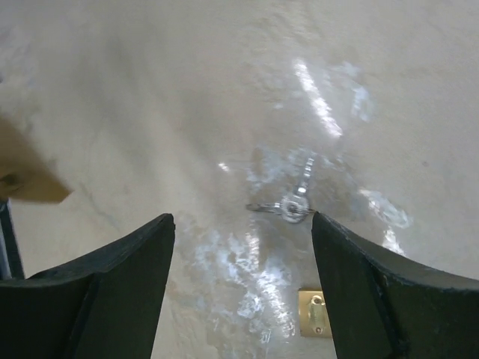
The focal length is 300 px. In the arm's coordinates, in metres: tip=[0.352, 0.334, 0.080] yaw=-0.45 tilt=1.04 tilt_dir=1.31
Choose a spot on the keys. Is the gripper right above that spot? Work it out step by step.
Keys: pixel (289, 206)
Going straight down, the gripper lands at: (272, 220)
Error right in the image ≈ 0.012 m
Error up in the image ≈ 0.009 m
Image right, in the arm's axes = (cos(yaw), sin(yaw)) = (cos(-0.45), sin(-0.45)) = (0.900, -0.435)
Image up, in the arm's axes = (-sin(yaw), cos(yaw)) = (0.435, 0.900)
Move = error right × image right + error up × image up = 0.012 × (0.900, -0.435) + 0.009 × (0.435, 0.900) = (0.015, 0.003) m
Goal = tip + move = (0.352, 0.334) + (0.015, 0.003) = (0.367, 0.337) m
Distance to move = √(0.015² + 0.003²) = 0.015 m
Lined up (within 0.02 m)? 0.015 < 0.02, so yes
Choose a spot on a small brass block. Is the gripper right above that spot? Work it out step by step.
Small brass block: pixel (314, 313)
Going straight down, the gripper lands at: (272, 220)
Error right in the image ≈ 0.029 m
Error up in the image ≈ -0.060 m
Image right, in the arm's axes = (cos(yaw), sin(yaw)) = (cos(-0.45), sin(-0.45)) = (0.900, -0.435)
Image up, in the arm's axes = (-sin(yaw), cos(yaw)) = (0.435, 0.900)
Move = error right × image right + error up × image up = 0.029 × (0.900, -0.435) + (-0.060) × (0.435, 0.900) = (0.000, -0.067) m
Goal = tip + move = (0.352, 0.334) + (0.000, -0.067) = (0.352, 0.267) m
Distance to move = √(0.000² + (-0.067)²) = 0.067 m
Lined up (within 0.02 m)? 0.067 ≥ 0.02, so no
